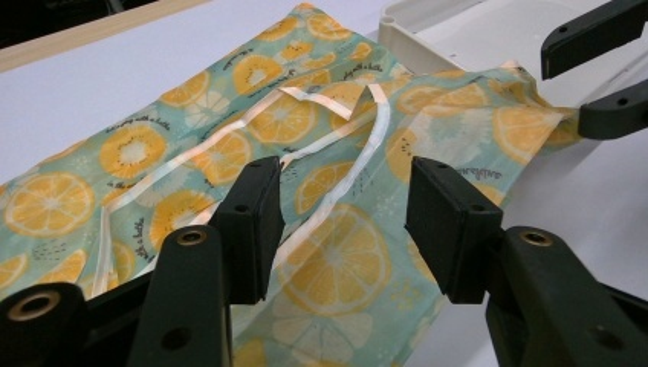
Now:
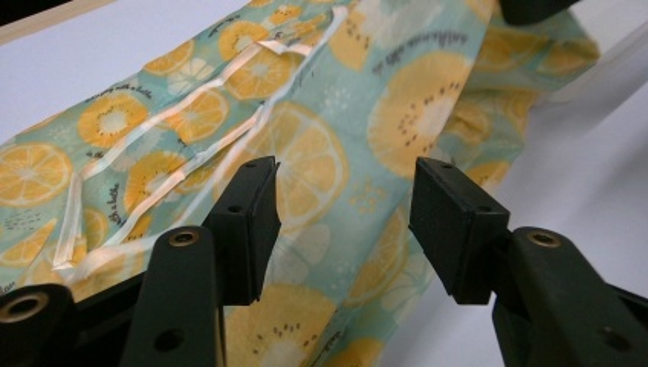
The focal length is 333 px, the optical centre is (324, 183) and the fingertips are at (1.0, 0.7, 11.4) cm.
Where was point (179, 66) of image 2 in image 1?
[196, 98]
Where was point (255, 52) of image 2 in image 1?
[277, 98]
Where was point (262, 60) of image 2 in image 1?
[283, 105]
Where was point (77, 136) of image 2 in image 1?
[98, 166]
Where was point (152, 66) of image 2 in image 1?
[169, 98]
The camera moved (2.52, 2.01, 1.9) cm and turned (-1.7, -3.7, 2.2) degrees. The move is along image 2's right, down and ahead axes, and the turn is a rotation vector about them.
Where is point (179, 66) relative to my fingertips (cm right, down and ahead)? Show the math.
Match in image 1: (196, 98)
Lens distortion: small
Without the rotation = (196, 98) rotated by (1.7, 3.7, -2.2) degrees = (216, 94)
Shift in x = 216 - 179 = 37 px
Pixels from centre = 216 - 324 = -108 px
Depth = (focal length * move right - pixels from centre * move ahead) / shift = (333 * 2.52 - (-108) * 1.9) / 37 = (839.16 - (-205.2)) / 37 = 1044.36 / 37 = 28.2 cm
Right of the camera = (x - centre x) * depth / focal length = (179 - 324) * 28.2 / 333 = -12.3 cm
Down from the camera = (y - centre y) * depth / focal length = (66 - 183) * 28.2 / 333 = -9.9 cm
Offset = (right, down, depth) - fingertips = (-12.3, -9.9, 28.2) - (1.0, 0.7, 11.4) = (-13.3, -10.6, 16.8) cm
Between the fingers? no
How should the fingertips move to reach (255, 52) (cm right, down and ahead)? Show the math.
Match in image 1: (277, 98)
Lens distortion: small
Without the rotation = (277, 98) rotated by (1.7, 3.7, -2.2) degrees = (295, 90)
Shift in x = 295 - 255 = 40 px
Pixels from centre = 295 - 324 = -29 px
Depth = (focal length * move right - pixels from centre * move ahead) / shift = (333 * 2.52 - (-29) * 1.9) / 40 = (839.16 - (-55.1)) / 40 = 894.26 / 40 = 22.4 cm
Right of the camera = (x - centre x) * depth / focal length = (255 - 324) * 22.4 / 333 = -4.6 cm
Down from the camera = (y - centre y) * depth / focal length = (52 - 183) * 22.4 / 333 = -8.8 cm
Offset = (right, down, depth) - fingertips = (-4.6, -8.8, 22.4) - (1.0, 0.7, 11.4) = (-5.6, -9.5, 11.0) cm
Between the fingers? no
